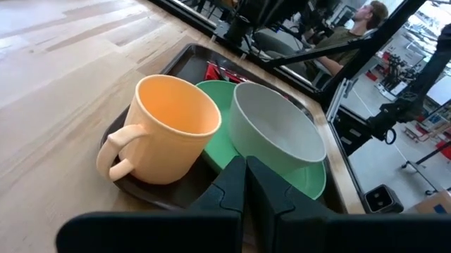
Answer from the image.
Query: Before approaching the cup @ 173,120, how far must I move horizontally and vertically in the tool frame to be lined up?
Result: Left: 7.7 centimetres, then down: 3.2 centimetres.
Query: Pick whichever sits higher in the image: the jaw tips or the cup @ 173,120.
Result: The cup @ 173,120.
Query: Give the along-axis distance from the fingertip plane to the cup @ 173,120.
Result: Approximately 17.2 centimetres.
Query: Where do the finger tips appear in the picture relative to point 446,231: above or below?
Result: Above.
